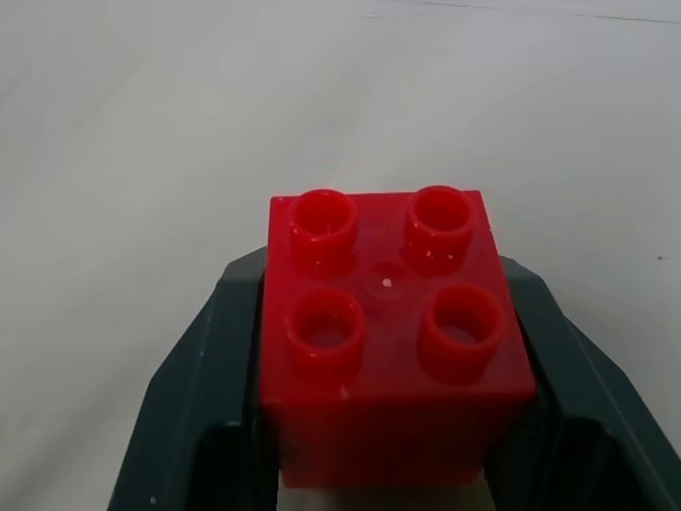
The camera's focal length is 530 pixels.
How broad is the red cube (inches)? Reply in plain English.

The red cube: about 1.3 in.

